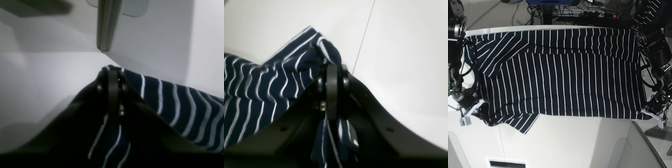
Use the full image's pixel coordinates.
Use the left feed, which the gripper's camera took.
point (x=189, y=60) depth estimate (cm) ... 26.3
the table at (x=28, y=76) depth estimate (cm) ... 23.7
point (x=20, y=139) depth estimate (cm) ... 20.5
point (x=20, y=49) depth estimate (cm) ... 25.2
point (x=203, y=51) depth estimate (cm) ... 27.0
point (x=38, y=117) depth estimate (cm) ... 21.7
